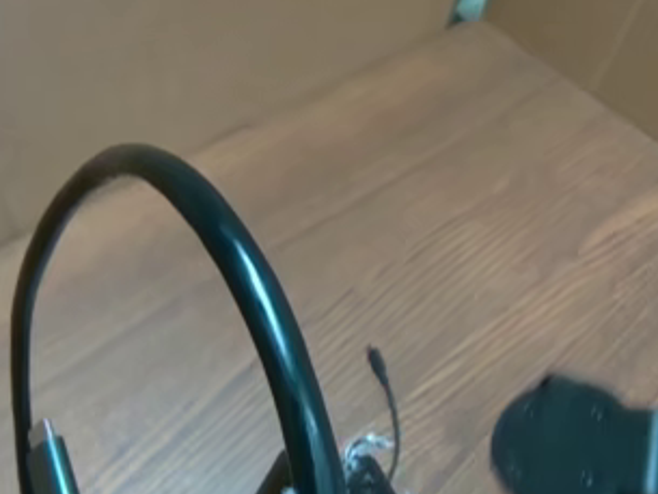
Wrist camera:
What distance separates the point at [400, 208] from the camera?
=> 81 centimetres
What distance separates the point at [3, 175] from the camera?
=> 66 centimetres
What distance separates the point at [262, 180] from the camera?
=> 81 centimetres
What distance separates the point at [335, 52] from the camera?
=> 89 centimetres
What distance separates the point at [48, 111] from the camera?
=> 65 centimetres
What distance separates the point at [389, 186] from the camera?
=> 83 centimetres
